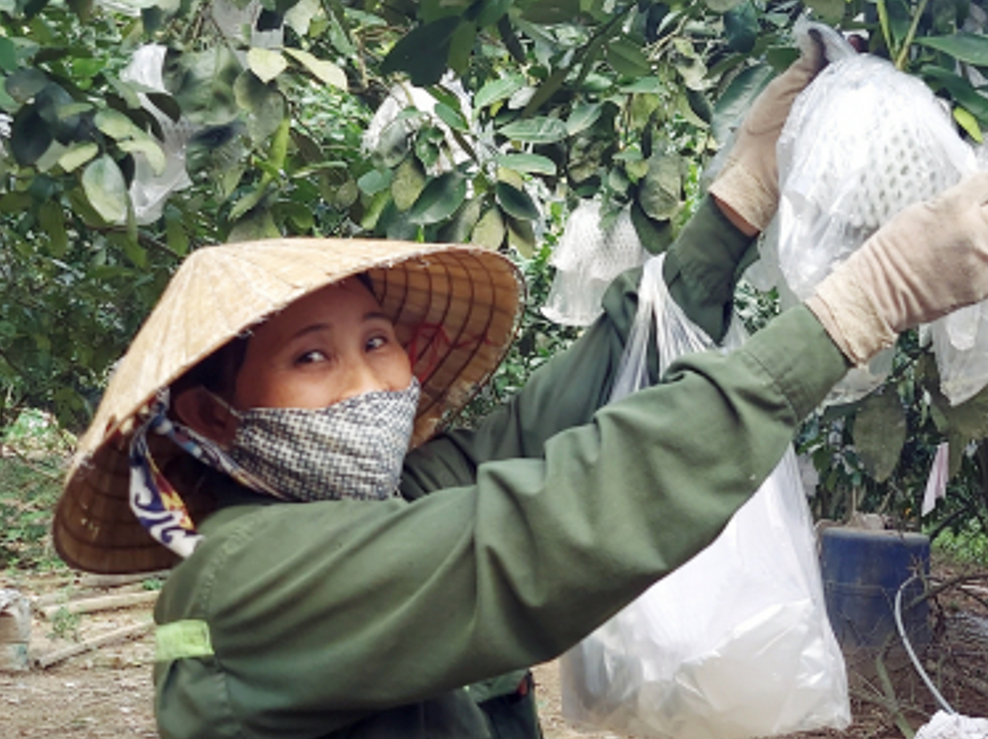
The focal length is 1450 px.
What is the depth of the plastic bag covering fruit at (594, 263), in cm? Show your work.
Edges: (629, 210), (541, 312)
Real size ≈ 20.3 cm
Size in the image = √((629 - 541)² + (312 - 210)²) = 135 px
Distance from the camera = focal length × real size / size in the image = 1450 × 20.3 / 135 = 218.0 cm
